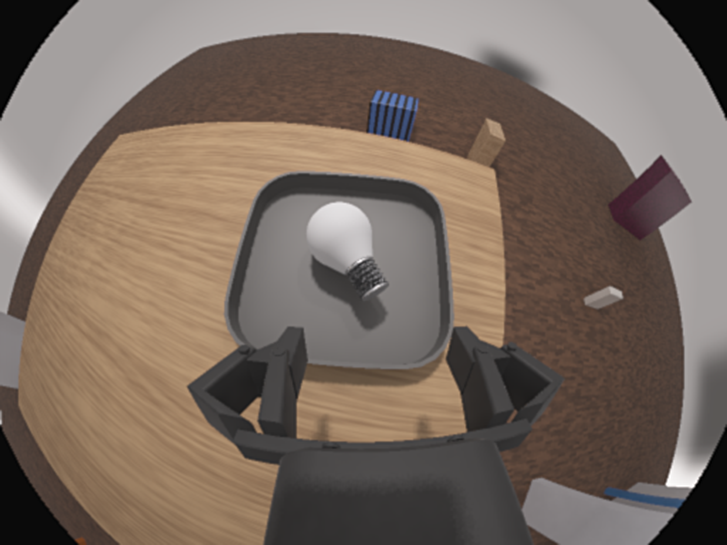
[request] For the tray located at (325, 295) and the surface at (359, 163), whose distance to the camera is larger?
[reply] The surface at (359, 163).
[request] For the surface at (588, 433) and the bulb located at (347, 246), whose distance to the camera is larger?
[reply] The surface at (588, 433).
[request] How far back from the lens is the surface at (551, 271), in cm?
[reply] 120.0 cm.
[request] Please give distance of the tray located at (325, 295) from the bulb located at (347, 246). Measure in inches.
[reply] 2.2 in.
